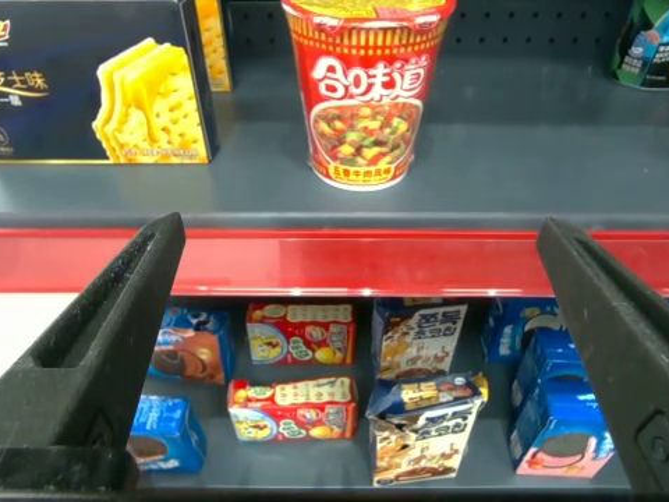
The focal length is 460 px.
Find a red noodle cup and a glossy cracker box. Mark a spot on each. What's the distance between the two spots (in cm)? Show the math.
Red noodle cup: at (367, 41), depth: about 22.4 cm
Glossy cracker box: at (301, 333), depth: about 63.3 cm
Difference in the image plane: about 22.0 cm
Depth difference = 63.3 - 22.4 = 40.9 cm
Straight-line distance = sqrt(difference in the image plane^2 + depth difference^2) = sqrt(22.0^2 + 40.9^2) = 46.4 cm
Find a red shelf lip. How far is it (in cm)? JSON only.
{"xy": [385, 262], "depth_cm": 27.0}
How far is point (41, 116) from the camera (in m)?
0.290
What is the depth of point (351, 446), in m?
0.580
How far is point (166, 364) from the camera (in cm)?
63.5
